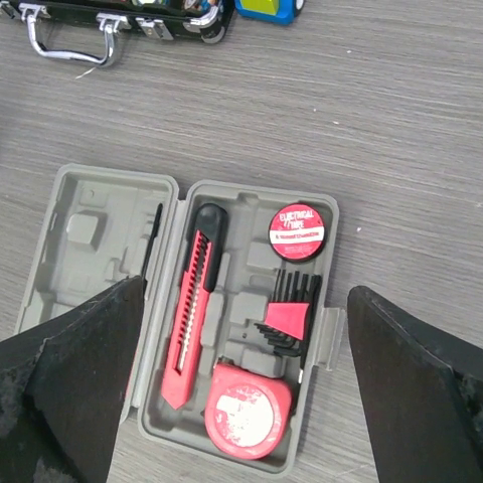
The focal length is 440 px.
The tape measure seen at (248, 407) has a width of 5.8 cm.
